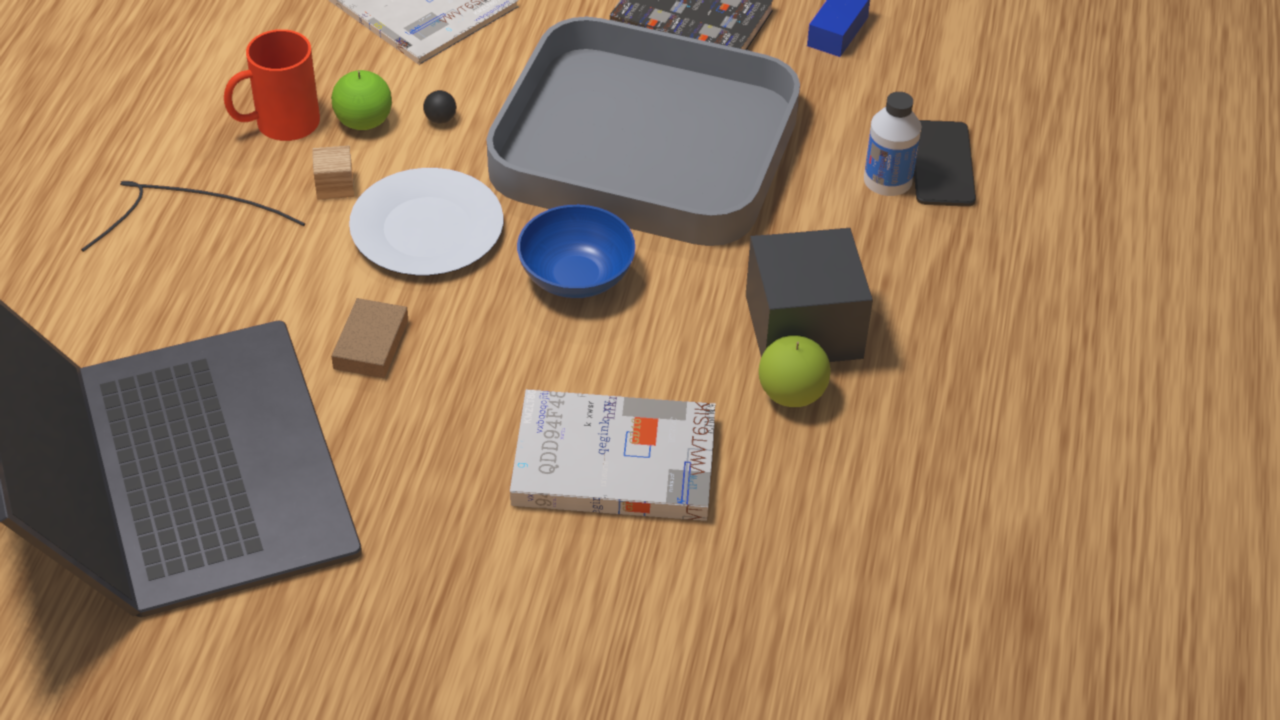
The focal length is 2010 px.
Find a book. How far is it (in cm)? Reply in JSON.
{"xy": [614, 455], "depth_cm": 201.4}
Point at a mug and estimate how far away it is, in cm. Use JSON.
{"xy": [279, 86], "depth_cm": 228.9}
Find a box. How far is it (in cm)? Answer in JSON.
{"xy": [370, 338], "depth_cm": 211.4}
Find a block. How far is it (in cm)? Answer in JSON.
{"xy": [837, 25], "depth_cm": 246.2}
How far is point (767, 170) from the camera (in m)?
2.269
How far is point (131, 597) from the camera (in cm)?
188.8
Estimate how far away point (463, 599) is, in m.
1.920
